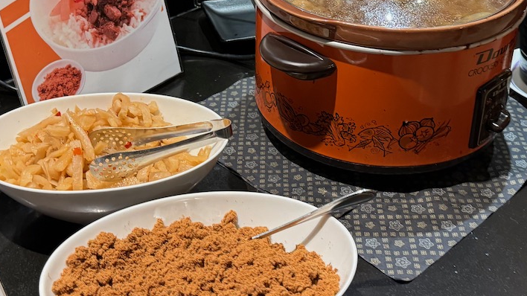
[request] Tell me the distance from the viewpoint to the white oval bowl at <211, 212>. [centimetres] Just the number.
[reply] 84.6
